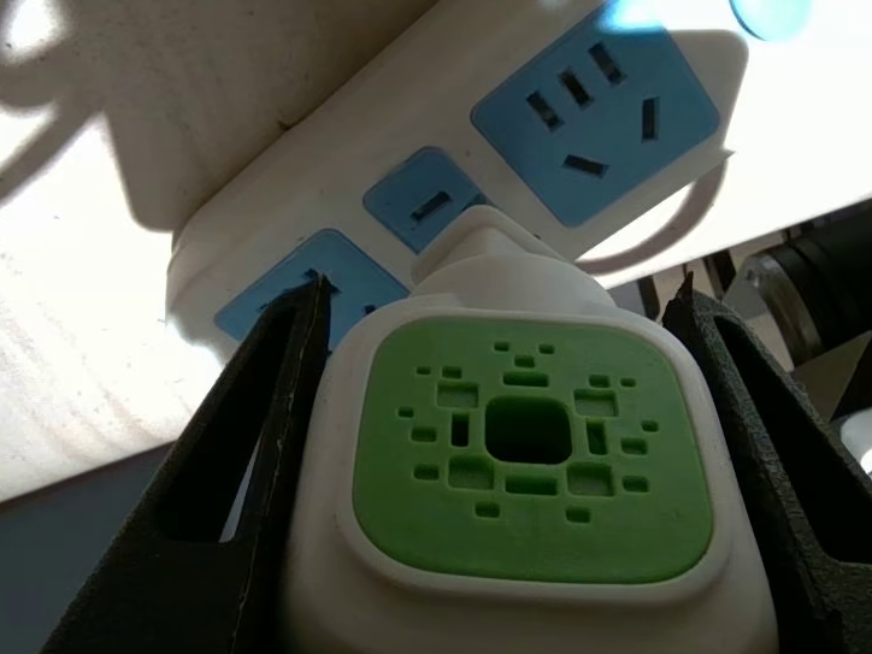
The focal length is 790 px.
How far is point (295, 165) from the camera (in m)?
0.16
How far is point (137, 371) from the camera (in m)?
0.22
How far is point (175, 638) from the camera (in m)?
0.07
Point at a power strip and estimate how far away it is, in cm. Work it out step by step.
Pixel: (538, 109)
Opposite edges: (392, 43), (576, 255)
Span in pixels = sqrt((576 - 392)**2 + (255 - 43)**2) = 281 px
Physical span ~ 5.8 cm
Depth = focal length * physical span / span in pixels = 790 * 5.8 / 281 = 16.3 cm
